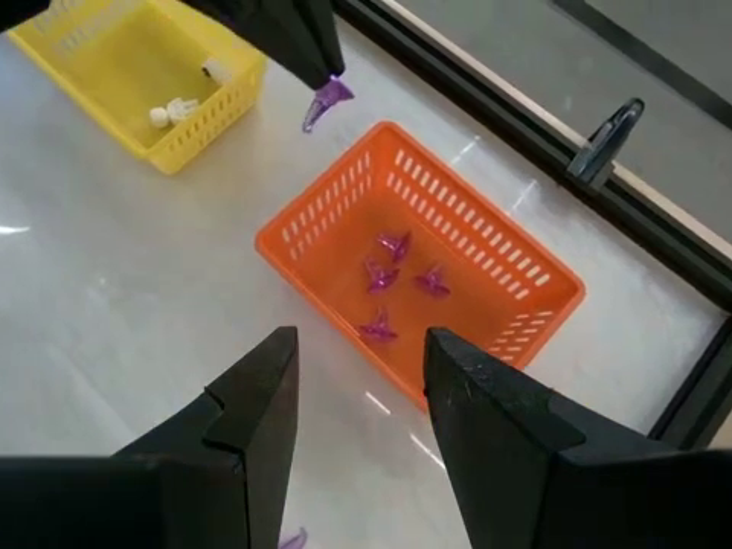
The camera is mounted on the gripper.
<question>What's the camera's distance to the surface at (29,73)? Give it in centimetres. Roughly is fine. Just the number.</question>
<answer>35</answer>
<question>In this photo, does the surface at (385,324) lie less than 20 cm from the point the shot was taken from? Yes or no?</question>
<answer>No</answer>
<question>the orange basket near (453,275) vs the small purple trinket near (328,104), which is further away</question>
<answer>orange basket</answer>
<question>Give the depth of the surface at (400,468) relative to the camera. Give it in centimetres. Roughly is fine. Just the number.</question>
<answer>30</answer>
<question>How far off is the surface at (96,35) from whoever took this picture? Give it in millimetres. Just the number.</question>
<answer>350</answer>
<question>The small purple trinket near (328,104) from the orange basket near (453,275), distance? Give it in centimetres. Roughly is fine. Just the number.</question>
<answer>17</answer>
